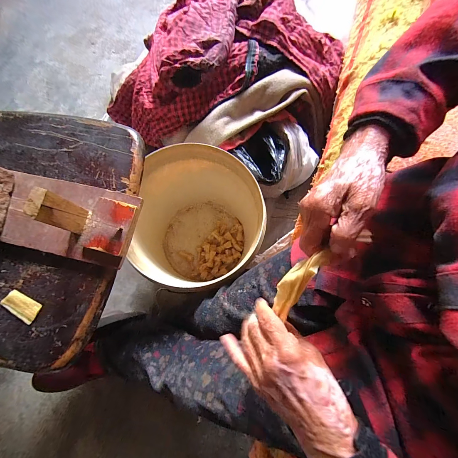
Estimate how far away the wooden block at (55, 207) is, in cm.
33.0
